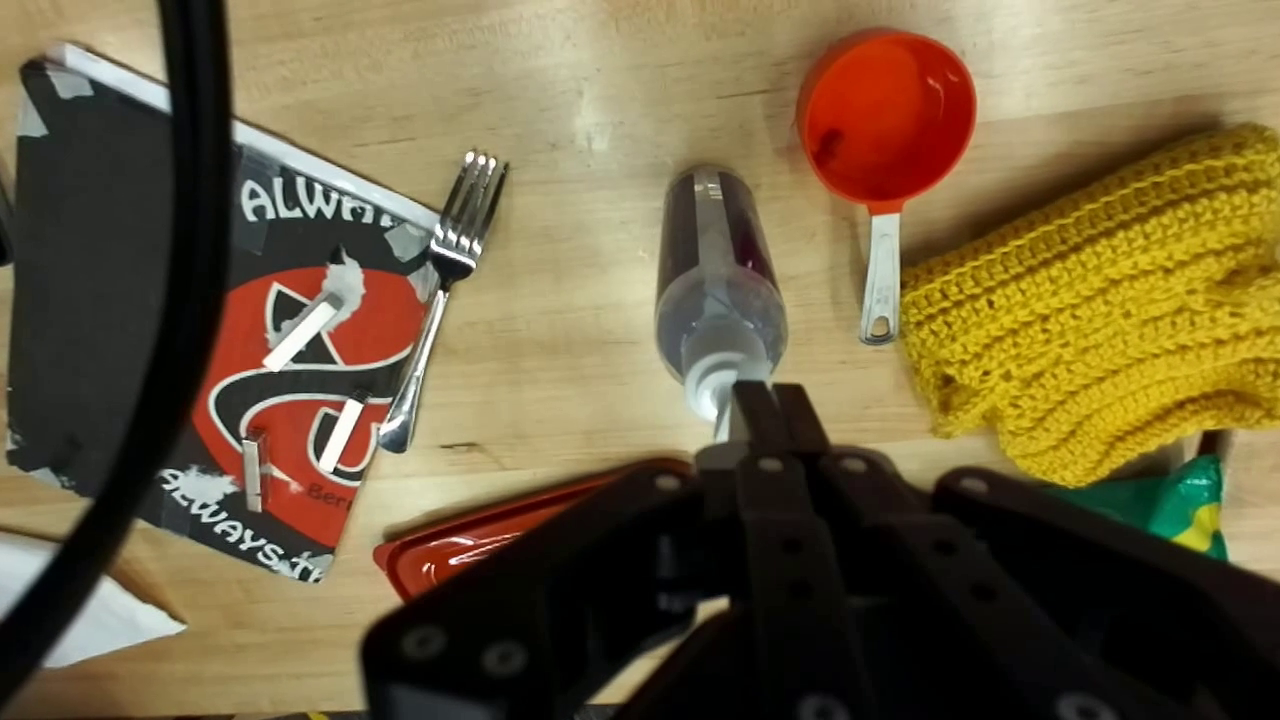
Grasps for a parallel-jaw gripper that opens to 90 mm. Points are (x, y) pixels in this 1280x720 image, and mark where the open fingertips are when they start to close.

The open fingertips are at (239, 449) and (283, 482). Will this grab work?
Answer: Yes

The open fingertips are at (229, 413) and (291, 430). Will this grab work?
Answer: No

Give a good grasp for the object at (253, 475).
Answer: [[238, 462], [285, 473]]

